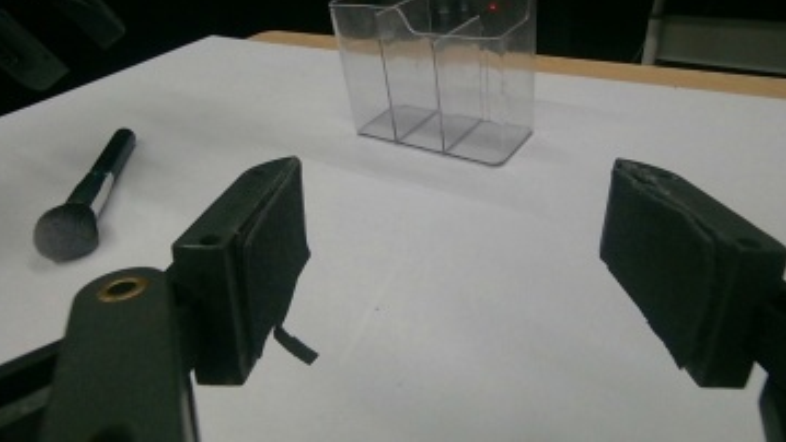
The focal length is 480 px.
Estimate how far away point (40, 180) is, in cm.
37.1
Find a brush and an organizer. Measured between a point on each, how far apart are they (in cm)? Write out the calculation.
Brush: at (84, 200), depth: about 30.2 cm
Organizer: at (436, 71), depth: about 29.5 cm
Offset across the image: about 23.9 cm
Depth offset = 30.2 - 29.5 = 0.7 cm
Straight-line distance = sqrt(offset across the image^2 + depth offset^2) = sqrt(23.9^2 + 0.7^2) = 23.9 cm
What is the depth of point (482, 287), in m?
0.228
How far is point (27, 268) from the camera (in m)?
0.280
